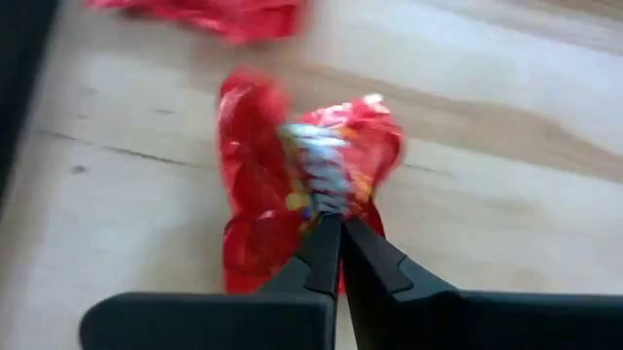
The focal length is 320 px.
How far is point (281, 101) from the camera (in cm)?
11.4
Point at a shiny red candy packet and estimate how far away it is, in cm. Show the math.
Location: (306, 166)
Opposite edges: (224, 181), (381, 181)
Span in pixels = 381 − 224 = 157 px
True span ≈ 5.4 cm
Distance = focal length × true span ÷ span in pixels = 320 × 5.4 ÷ 157 = 11.0 cm
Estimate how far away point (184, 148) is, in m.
0.118
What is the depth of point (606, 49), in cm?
14.3
